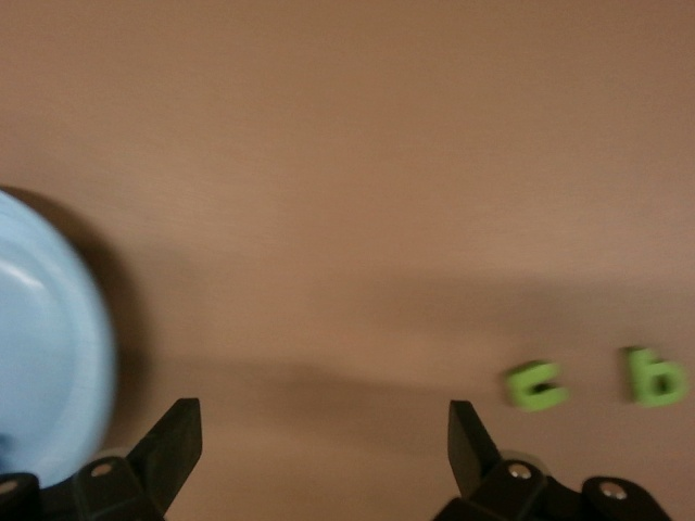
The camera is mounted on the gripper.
Question: For a straight-on approach to the blue plate at column 57, row 344, what lateral and vertical repositioning does the gripper need first? Use centimeters. Round it. Number only. Use signs: + is right and up.
Answer: -15, +1

Question: How far is the small green lower-case letter at column 532, row 391 laterally from where the fingertips are? Use centimeters. Round it. Number only. Positive means right.
Answer: +11

Question: Does the TCP fall short of the small green lower-case letter at column 532, row 391 after 13 centimetres along its heading?
Answer: No.

Question: what's the forward distance to the blue plate at column 57, row 344 from the fingertips along the gripper's pointing direction
Use centimeters. Round it. Number only.
Answer: 7

